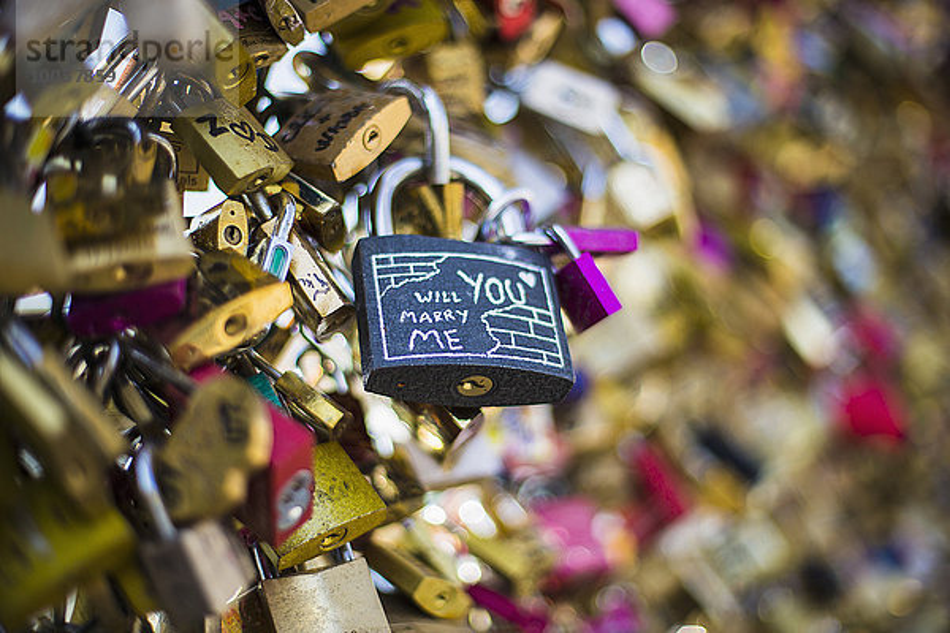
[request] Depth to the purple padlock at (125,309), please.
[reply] About 276 millimeters
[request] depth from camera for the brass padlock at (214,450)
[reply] About 258 millimeters
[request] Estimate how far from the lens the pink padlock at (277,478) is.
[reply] About 275 millimeters
